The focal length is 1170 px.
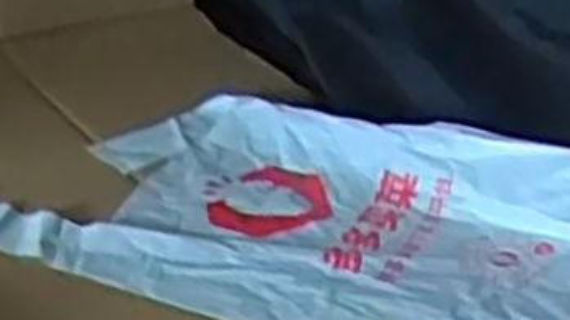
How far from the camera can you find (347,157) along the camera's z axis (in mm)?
829

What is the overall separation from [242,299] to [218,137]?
0.216 meters

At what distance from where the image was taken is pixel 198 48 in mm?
1033

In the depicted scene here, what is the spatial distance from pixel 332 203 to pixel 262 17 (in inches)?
11.51

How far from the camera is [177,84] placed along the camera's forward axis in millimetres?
1000

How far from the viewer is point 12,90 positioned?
0.931 meters

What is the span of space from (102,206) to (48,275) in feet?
0.273

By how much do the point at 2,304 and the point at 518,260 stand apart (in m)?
0.315

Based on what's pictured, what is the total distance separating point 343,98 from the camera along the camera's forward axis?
3.277 feet

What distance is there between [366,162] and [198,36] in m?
0.278

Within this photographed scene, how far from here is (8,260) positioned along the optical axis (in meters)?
0.711

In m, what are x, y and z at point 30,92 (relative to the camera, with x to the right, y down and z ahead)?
(-0.203, -0.054, 0.935)

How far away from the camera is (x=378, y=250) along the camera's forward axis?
0.736 metres

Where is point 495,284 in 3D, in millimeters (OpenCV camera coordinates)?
(126, 75, 700)

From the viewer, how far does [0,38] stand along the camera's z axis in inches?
39.50

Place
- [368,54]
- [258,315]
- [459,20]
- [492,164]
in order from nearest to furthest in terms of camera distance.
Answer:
[258,315], [492,164], [459,20], [368,54]

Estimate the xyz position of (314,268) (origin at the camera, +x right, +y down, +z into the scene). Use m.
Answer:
(0.018, 0.066, 0.716)

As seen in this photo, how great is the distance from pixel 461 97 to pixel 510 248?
0.570ft

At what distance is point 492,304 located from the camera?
0.682 metres

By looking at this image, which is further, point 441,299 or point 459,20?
point 459,20

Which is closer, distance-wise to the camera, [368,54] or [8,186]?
[8,186]

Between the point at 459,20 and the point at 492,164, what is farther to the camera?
the point at 459,20

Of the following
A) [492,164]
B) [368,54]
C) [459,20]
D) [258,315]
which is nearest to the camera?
[258,315]
